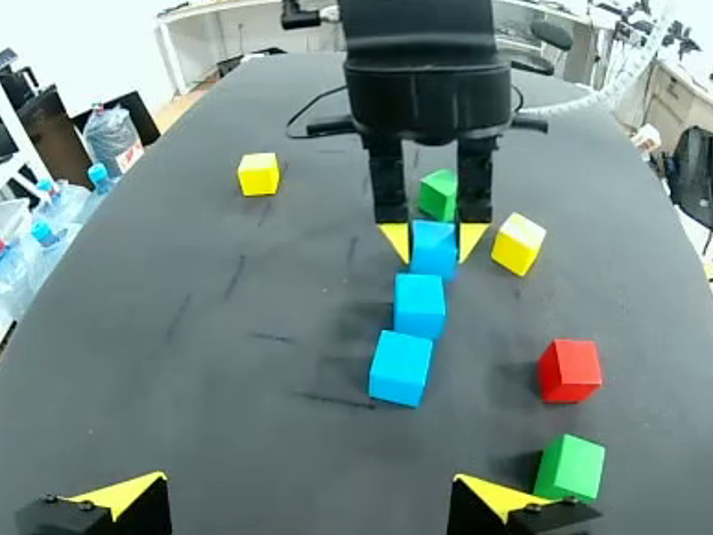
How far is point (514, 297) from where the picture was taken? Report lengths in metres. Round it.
About 0.27 m from the camera.
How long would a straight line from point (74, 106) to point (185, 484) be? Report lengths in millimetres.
Around 2469 mm.
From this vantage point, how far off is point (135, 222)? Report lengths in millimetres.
349 mm from the camera.
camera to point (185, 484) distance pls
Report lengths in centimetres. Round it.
It's about 18 cm away.
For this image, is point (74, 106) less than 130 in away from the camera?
yes
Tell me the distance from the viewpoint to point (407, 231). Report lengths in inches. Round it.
Looks like 10 in.
